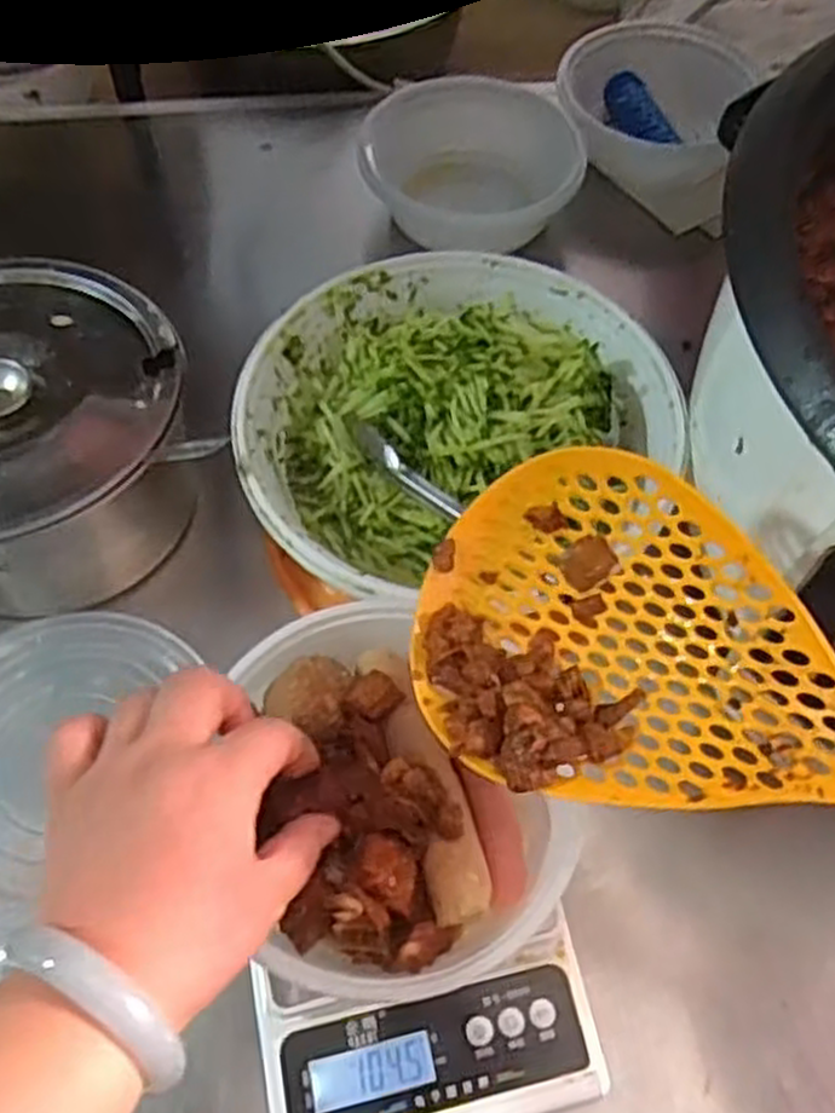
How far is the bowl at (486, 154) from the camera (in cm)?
75.0
